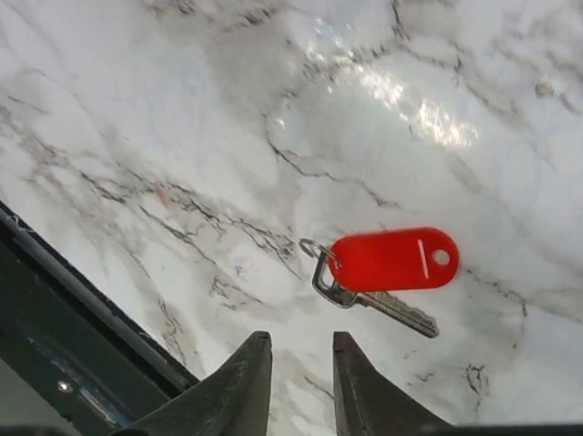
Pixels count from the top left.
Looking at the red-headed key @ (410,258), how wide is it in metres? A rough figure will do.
around 0.02 m
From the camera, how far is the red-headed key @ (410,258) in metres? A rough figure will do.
around 0.17 m
